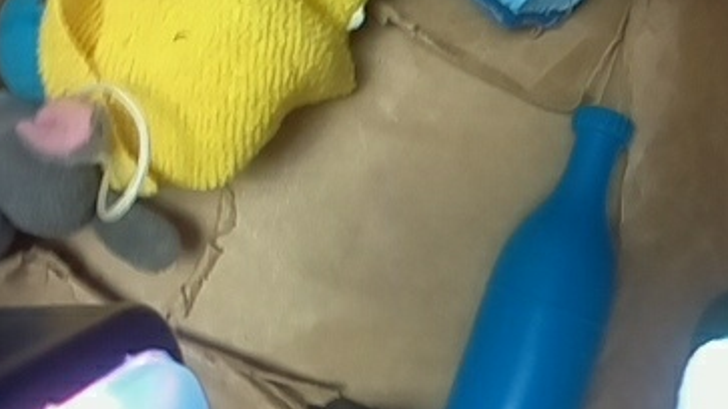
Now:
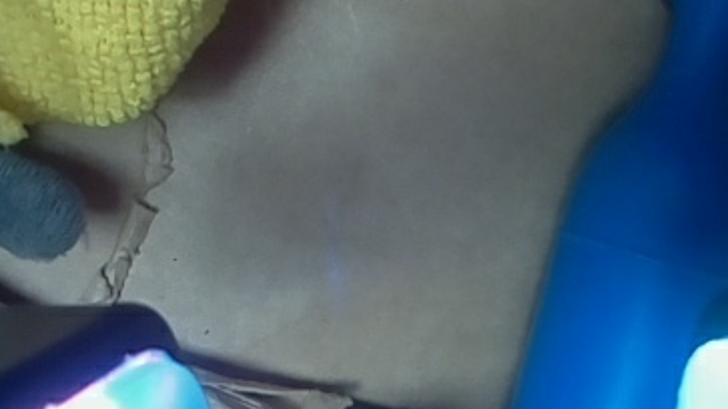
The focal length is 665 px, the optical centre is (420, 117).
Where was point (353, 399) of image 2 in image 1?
[340, 395]
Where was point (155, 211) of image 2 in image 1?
[221, 251]
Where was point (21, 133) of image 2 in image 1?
[155, 190]
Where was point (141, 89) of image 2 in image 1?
[228, 170]
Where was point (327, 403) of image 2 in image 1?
[322, 394]
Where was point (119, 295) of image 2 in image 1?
[189, 306]
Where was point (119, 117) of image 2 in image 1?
[213, 185]
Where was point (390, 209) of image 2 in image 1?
[376, 262]
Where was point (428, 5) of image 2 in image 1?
[411, 127]
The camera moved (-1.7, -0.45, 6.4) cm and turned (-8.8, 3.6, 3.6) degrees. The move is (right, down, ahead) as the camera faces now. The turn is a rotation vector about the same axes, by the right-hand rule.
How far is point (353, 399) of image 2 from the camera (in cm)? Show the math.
Match in image 1: (340, 395)
Lens distortion: small
Corrected for the turn = (340, 395) rotated by (8.8, -3.6, -3.6) degrees = (316, 289)
Parallax in y = 289 - 399 = -110 px
Pixels from centre = 289 - 117 = 172 px
Depth = (focal length * move down - pixels from centre * move ahead) / parallax = (665 * (-0.45) - 172 * 6.4) / (-110) = (-299.25 - 1100.8) / (-110) = -1400.05 / (-110) = 12.7 cm
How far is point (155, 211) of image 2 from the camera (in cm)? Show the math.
Match in image 1: (221, 251)
Lens distortion: small
Corrected for the turn = (221, 251) rotated by (8.8, -3.6, -3.6) degrees = (185, 162)
Parallax in y = 162 - 211 = -49 px
Pixels from centre = 162 - 117 = 45 px
Depth = (focal length * move down - pixels from centre * move ahead) / parallax = (665 * (-0.45) - 45 * 6.4) / (-49) = (-299.25 - 288) / (-49) = -587.25 / (-49) = 12.0 cm
